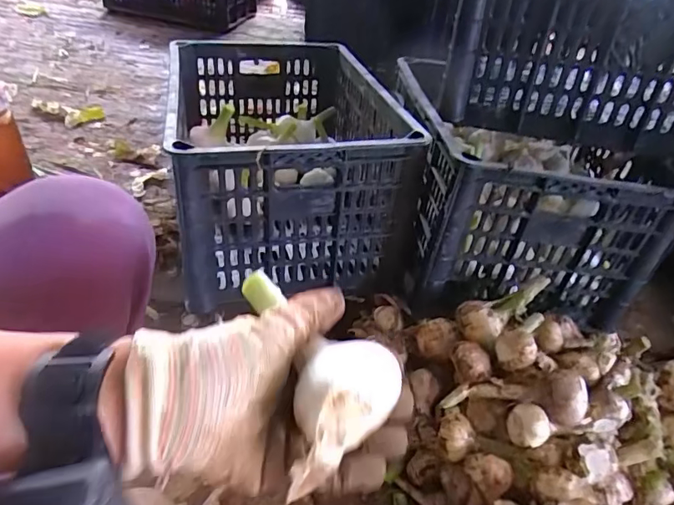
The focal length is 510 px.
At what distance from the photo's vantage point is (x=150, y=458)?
0.773ft

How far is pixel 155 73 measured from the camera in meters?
1.177

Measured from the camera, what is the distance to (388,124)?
682mm

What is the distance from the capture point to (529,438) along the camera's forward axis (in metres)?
0.513

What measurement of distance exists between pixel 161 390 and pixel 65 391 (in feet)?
0.131

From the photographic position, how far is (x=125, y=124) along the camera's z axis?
38.74 inches

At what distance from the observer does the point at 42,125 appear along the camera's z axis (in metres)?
0.948

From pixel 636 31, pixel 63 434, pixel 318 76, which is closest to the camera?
pixel 63 434

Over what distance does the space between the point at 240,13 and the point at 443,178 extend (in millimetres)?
1123

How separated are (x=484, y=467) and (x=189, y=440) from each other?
37.4 centimetres

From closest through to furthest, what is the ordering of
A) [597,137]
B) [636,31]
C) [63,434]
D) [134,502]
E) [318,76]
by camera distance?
[63,434], [134,502], [636,31], [597,137], [318,76]

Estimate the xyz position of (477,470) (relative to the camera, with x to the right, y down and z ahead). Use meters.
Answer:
(0.138, 0.214, 0.504)

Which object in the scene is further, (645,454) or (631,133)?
(631,133)

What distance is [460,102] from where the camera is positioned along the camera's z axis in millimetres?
663

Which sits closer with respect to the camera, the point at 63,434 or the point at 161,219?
the point at 63,434

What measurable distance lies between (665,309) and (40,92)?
1.214 metres

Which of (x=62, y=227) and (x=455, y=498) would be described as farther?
(x=455, y=498)

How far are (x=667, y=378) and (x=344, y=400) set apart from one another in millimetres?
616

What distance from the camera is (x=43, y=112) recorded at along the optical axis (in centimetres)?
98.8

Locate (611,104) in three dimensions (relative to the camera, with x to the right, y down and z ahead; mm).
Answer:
(336, -180, 624)

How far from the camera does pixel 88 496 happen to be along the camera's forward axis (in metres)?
0.197

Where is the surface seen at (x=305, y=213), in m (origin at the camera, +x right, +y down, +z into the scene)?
(-0.037, -0.045, 0.592)

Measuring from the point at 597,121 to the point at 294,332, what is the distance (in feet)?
1.795
